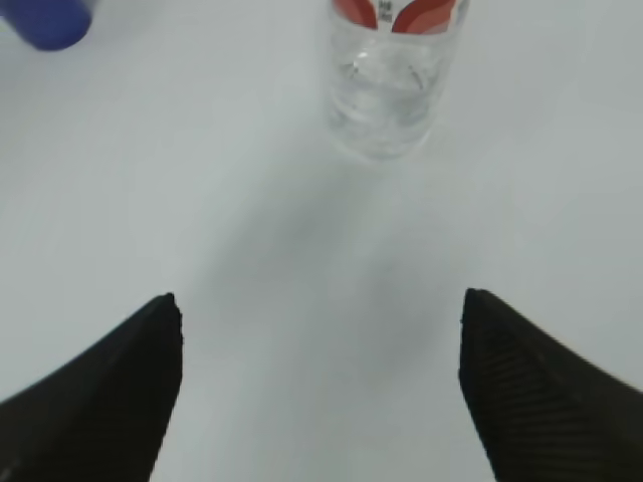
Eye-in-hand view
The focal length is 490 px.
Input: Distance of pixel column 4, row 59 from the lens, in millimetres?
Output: 379 millimetres
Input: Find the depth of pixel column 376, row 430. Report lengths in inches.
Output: 11.1 inches
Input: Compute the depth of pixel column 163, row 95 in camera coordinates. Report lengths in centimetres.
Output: 36.4 centimetres
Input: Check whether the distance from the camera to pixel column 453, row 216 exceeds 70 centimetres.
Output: No
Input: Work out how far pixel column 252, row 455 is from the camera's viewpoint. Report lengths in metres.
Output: 0.278 metres
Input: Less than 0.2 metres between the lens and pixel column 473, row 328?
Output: Yes
